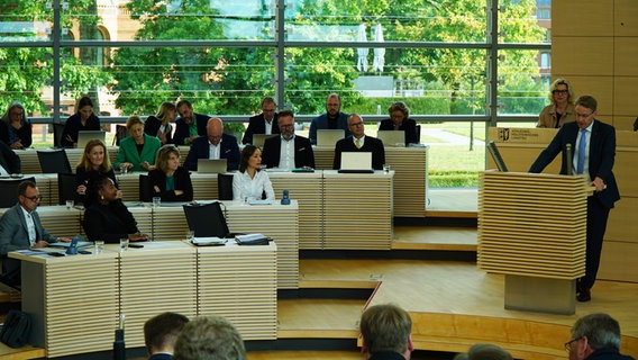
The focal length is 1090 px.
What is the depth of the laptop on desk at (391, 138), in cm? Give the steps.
Opposite edges: (377, 137), (405, 137)
Physical size ≈ 30.8 cm
Size in the image = 405 - 377 = 28 px
Depth = focal length × physical size / size in the image = 1090 × 30.8 / 28 = 1199.0 cm
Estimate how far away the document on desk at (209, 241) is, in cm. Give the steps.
Opposite edges: (190, 241), (227, 241)
Physical size ≈ 29.0 cm
Size in the image = 227 - 190 = 37 px
Depth = focal length × physical size / size in the image = 1090 × 29.0 / 37 = 854.3 cm
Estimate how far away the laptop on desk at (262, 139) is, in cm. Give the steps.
Opposite edges: (252, 135), (277, 135)
Physical size ≈ 26.4 cm
Size in the image = 277 - 252 = 25 px
Depth = focal length × physical size / size in the image = 1090 × 26.4 / 25 = 1151.0 cm
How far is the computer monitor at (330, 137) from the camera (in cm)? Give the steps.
Opposite edges: (316, 136), (345, 136)
Physical size ≈ 32.7 cm
Size in the image = 345 - 316 = 29 px
Depth = focal length × physical size / size in the image = 1090 × 32.7 / 29 = 1229.1 cm
